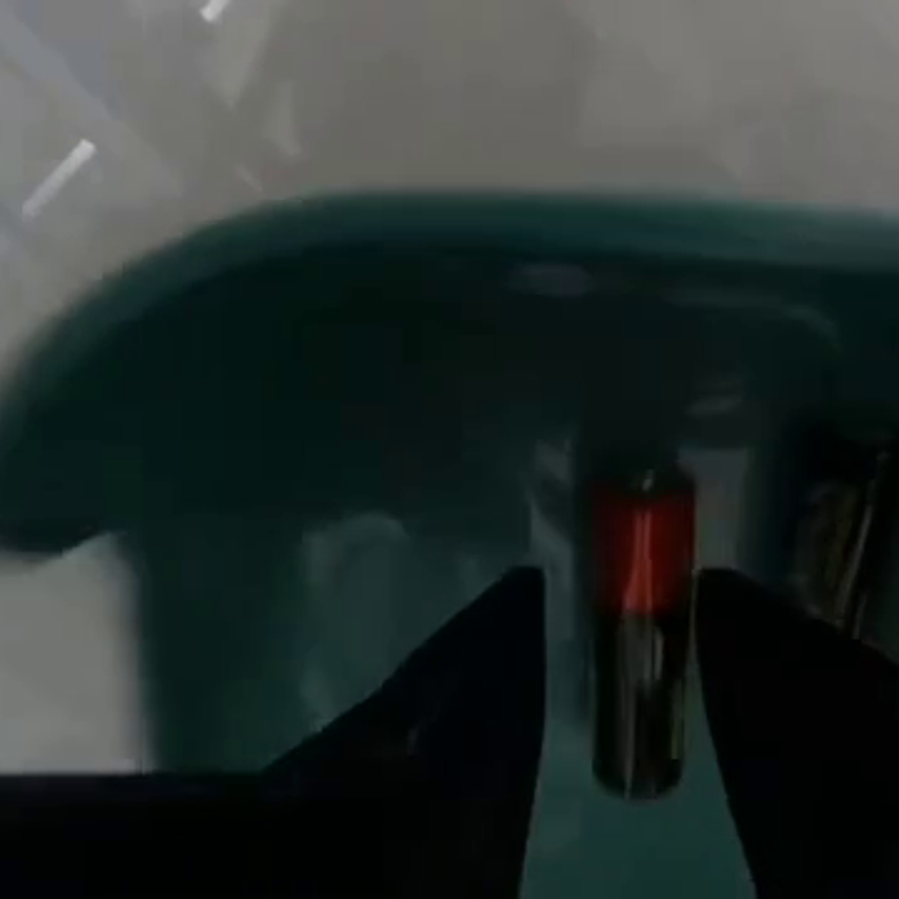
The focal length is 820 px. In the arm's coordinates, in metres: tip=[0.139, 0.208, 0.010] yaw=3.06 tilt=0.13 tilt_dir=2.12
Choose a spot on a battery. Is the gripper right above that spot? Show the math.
Battery: pixel (640, 628)
Spot straight below the gripper: (625, 580)
Gap right in the image ≈ 0.002 m
Gap up in the image ≈ -0.007 m
Image right, in the arm's axes = (cos(yaw), sin(yaw)) = (cos(3.06), sin(3.06)) = (-0.997, 0.082)
Image up, in the arm's axes = (-sin(yaw), cos(yaw)) = (-0.082, -0.997)
Move = gap right × image right + gap up × image up = 0.002 × (-0.997, 0.082) + (-0.007) × (-0.082, -0.997) = (-0.001, 0.007) m
New position = tip + move = (0.139, 0.208) + (-0.001, 0.007) = (0.138, 0.215) m
Length of the move = √((-0.001)² + 0.007²) = 0.007 m
Lined up (within 0.02 m)? 0.007 < 0.02, so yes
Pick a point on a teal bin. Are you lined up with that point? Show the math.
Teal bin: pixel (245, 378)
Spot straight below the gripper: (625, 580)
Gap right in the image ≈ -0.051 m
Gap up in the image ≈ 0.025 m
Image right, in the arm's axes = (cos(yaw), sin(yaw)) = (cos(3.06), sin(3.06)) = (-0.997, 0.082)
Image up, in the arm's axes = (-sin(yaw), cos(yaw)) = (-0.082, -0.997)
Move = gap right × image right + gap up × image up = -0.051 × (-0.997, 0.082) + 0.025 × (-0.082, -0.997) = (0.049, -0.029) m
New position = tip + move = (0.139, 0.208) + (0.049, -0.029) = (0.188, 0.179) m
Length of the move = √(0.049² + (-0.029)²) = 0.057 m
Lined up (within 0.02 m)? 0.057 ≥ 0.02, so no
